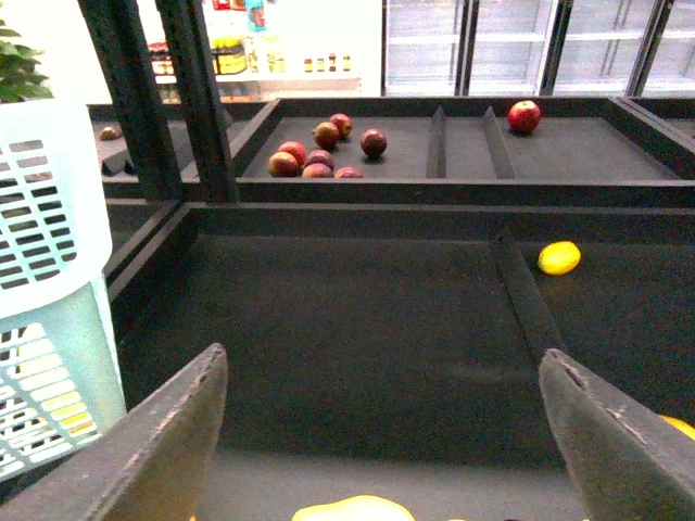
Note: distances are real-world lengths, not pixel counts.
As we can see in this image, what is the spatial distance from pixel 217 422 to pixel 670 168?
4.540 ft

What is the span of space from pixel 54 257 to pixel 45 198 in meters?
0.066

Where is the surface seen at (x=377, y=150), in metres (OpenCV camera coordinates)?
(0.086, -0.336, 1.257)

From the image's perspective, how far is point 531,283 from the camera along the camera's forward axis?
73.3 centimetres

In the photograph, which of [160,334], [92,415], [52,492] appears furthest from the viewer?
[160,334]

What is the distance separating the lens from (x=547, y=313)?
2.208 ft

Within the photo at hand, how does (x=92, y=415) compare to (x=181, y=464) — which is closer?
(x=181, y=464)

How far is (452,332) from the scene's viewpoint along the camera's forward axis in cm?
68.3

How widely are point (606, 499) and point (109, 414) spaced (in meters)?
0.325

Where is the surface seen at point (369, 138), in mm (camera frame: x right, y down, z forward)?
(63, -368, 1247)

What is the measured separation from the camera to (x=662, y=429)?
71mm

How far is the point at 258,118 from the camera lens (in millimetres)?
1421

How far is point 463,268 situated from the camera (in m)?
0.830

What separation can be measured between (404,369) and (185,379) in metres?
0.566

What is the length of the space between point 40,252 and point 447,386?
1.673ft

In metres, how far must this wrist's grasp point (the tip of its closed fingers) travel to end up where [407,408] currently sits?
0.495

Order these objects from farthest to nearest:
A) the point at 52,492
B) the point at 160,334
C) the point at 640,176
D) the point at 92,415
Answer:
the point at 640,176, the point at 160,334, the point at 92,415, the point at 52,492

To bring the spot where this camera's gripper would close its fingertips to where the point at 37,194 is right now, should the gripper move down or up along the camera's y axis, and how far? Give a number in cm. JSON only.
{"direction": "up", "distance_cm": 9.1}

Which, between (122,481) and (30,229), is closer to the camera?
(122,481)

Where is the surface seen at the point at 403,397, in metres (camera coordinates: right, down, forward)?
(0.074, 0.177, 0.578)

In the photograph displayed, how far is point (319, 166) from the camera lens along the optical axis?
1064 mm

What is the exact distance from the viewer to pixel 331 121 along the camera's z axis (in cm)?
138.2

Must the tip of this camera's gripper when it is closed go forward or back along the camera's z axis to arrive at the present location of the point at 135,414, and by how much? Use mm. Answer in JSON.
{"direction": "back", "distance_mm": 29}

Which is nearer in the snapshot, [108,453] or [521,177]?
[108,453]

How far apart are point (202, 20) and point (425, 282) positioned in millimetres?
624

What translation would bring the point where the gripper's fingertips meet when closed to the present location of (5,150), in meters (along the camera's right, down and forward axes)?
(-0.302, -0.122, 0.268)

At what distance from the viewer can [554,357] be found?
100 millimetres
